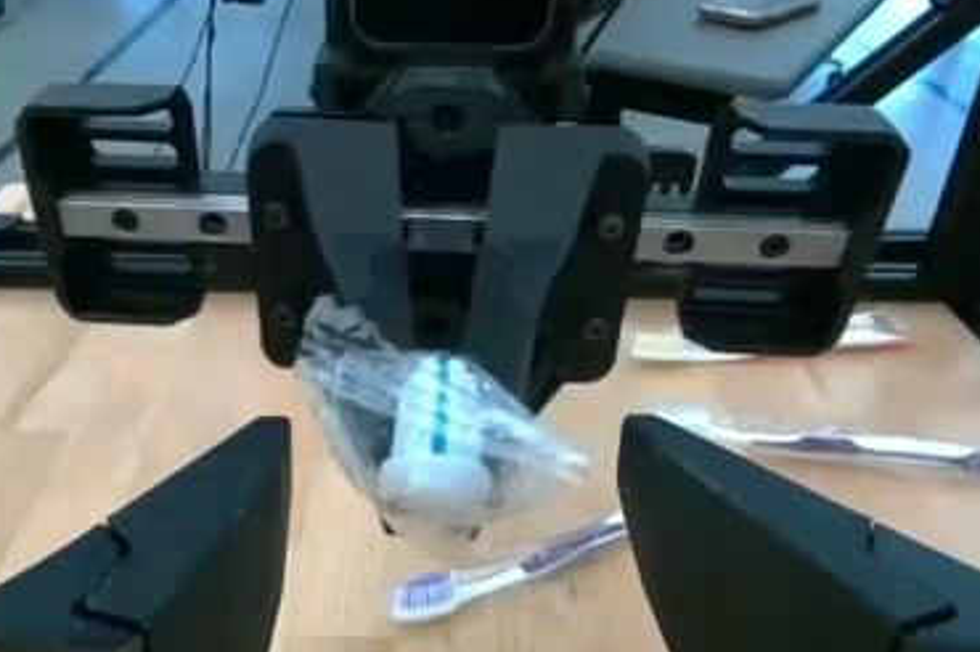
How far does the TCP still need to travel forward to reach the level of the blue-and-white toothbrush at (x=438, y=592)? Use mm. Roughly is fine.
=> 209 mm
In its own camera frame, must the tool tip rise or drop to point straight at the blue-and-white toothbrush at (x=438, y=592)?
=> Down
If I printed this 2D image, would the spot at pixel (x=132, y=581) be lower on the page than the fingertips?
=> Yes
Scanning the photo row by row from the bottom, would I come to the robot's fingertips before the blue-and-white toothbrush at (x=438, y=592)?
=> No
